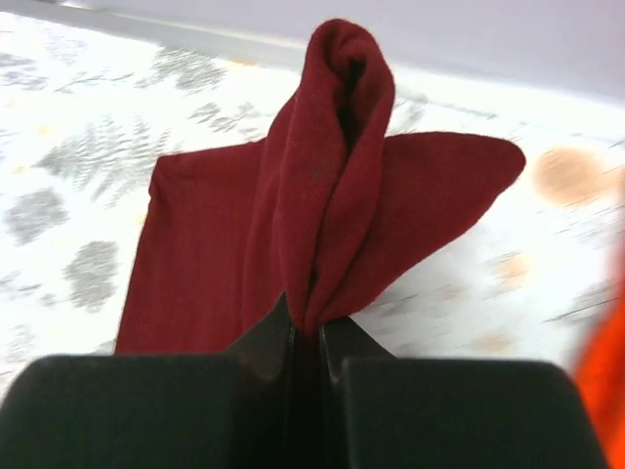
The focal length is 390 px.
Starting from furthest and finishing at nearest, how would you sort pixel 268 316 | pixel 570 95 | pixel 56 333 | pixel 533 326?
pixel 56 333, pixel 570 95, pixel 533 326, pixel 268 316

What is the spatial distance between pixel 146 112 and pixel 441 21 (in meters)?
0.245

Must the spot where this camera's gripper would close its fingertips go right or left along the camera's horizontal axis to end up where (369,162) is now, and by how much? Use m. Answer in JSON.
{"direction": "right", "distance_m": 0.018}

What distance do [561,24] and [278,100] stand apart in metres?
0.193

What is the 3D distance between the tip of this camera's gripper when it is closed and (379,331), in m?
0.110

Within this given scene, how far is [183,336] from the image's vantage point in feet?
0.856

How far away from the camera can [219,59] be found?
0.321 m

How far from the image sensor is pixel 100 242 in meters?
0.313

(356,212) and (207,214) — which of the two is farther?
(207,214)

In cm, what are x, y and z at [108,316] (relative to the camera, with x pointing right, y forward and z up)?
(-15.9, 29.6, -6.0)

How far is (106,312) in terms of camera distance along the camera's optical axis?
0.297 m

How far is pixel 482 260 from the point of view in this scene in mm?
235

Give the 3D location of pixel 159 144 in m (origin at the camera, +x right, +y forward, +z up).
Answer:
(-0.128, 0.318, 0.079)

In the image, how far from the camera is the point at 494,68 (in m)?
0.254

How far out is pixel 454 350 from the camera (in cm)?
22.9

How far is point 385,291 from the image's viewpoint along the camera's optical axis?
0.247 meters

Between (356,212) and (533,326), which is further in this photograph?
(533,326)

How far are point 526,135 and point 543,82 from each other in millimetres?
37

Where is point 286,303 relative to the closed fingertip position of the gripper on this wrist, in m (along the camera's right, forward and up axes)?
(-0.006, -0.036, 0.000)

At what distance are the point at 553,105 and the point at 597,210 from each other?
0.073 m

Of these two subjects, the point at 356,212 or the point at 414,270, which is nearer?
the point at 356,212

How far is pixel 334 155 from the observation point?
4.19 inches

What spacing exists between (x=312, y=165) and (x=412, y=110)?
190 mm

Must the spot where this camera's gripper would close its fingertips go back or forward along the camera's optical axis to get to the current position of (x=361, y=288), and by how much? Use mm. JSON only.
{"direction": "back", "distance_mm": 41}

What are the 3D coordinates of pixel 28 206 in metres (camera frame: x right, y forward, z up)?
(-0.255, 0.341, 0.029)

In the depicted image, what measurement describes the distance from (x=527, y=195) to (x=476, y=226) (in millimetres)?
36

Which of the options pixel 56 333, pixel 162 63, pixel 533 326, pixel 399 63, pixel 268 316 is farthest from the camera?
pixel 162 63
